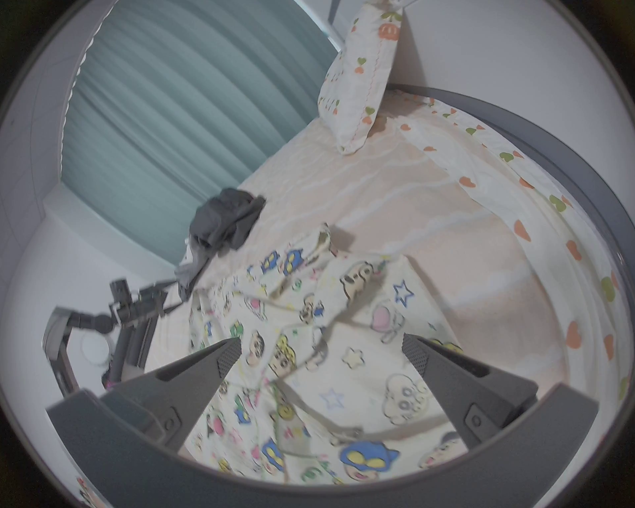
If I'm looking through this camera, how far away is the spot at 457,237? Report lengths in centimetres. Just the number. 14.4
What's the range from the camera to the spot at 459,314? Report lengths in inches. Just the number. 4.6
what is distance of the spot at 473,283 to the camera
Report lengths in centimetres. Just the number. 11.8
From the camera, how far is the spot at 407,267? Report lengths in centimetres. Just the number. 16.8
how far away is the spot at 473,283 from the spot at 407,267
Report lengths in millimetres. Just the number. 67
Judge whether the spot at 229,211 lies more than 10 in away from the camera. yes
